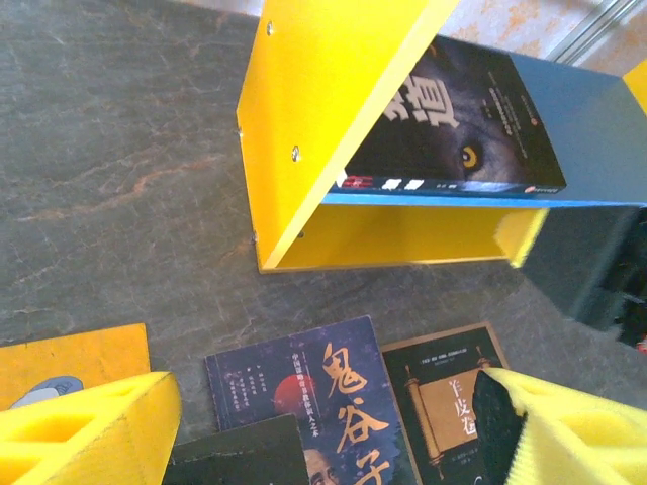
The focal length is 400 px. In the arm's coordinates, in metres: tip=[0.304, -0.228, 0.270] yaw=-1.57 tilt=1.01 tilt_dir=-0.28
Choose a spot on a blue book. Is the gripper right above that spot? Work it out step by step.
Blue book: at (324, 394)
Going straight down, the gripper lands at: (199, 434)
Offset right in the image ≈ 0.099 m
Offset up in the image ≈ 0.033 m
Image right, in the arm's axes = (cos(yaw), sin(yaw)) = (cos(-1.57), sin(-1.57)) = (0.001, -1.000)
Image up, in the arm's axes = (-sin(yaw), cos(yaw)) = (1.000, 0.001)
Move = offset right × image right + offset up × image up = 0.099 × (0.001, -1.000) + 0.033 × (1.000, 0.001) = (0.033, -0.099) m
New position = tip + move = (0.304, -0.228) + (0.033, -0.099) = (0.337, -0.327) m
Distance to move = √(0.033² + (-0.099)²) = 0.104 m
Lined up (within 0.02 m)? 0.104 ≥ 0.02, so no
